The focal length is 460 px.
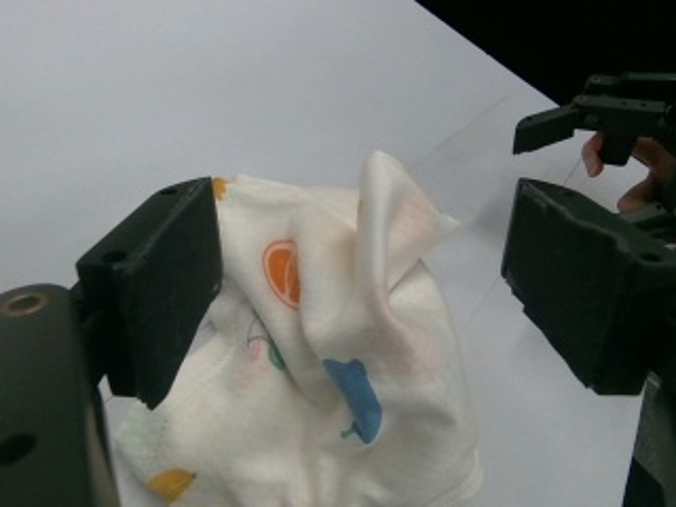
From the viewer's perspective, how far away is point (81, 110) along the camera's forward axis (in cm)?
24.7

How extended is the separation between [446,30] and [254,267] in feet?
1.391

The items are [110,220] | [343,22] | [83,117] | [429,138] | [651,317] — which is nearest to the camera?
[651,317]

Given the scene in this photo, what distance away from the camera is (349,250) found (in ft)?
0.594

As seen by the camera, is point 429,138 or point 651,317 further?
point 429,138

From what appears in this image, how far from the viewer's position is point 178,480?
161mm

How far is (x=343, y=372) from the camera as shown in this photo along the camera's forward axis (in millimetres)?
163

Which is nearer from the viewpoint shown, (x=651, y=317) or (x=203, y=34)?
(x=651, y=317)

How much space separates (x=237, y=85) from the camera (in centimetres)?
31.0

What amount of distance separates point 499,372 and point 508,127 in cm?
25.2

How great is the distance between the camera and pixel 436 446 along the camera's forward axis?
168 millimetres

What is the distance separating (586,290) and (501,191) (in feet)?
0.918

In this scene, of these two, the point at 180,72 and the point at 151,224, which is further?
the point at 180,72

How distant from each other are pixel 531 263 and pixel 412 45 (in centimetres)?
39.5

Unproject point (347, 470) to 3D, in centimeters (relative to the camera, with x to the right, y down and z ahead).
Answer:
(0.4, 8.8, 18.5)

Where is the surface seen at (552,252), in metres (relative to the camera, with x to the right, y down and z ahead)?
(0.045, 0.000, 0.097)

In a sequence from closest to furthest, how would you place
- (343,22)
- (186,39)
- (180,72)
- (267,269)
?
(267,269), (180,72), (186,39), (343,22)

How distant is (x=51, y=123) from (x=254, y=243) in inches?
5.52

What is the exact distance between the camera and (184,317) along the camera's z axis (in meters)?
0.094

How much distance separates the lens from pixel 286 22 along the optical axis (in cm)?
38.5

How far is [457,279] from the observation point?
27.6 centimetres

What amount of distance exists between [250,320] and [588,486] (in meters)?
0.182

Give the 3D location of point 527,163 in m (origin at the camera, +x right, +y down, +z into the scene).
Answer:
(0.159, -0.076, 0.388)
